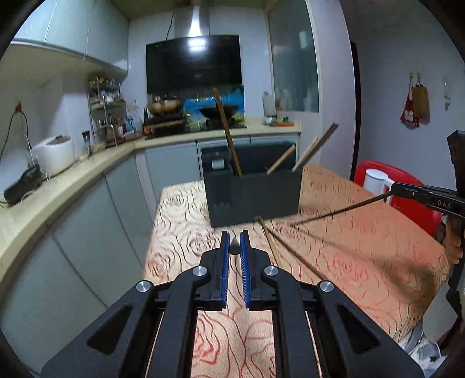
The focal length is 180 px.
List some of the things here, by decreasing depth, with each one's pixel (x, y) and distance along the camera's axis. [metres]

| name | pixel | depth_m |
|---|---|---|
| black gas stove | [209, 125] | 1.396 |
| black wok | [211, 112] | 1.244 |
| black television | [177, 64] | 1.222 |
| metal spice rack | [98, 91] | 0.888 |
| white mug | [375, 181] | 0.662 |
| dark gray storage box | [232, 199] | 0.366 |
| brown wooden chopstick | [236, 162] | 0.334 |
| brown wooden chopstick | [289, 151] | 0.327 |
| brown wooden chopstick | [334, 126] | 0.313 |
| brown wooden chopstick | [274, 253] | 0.303 |

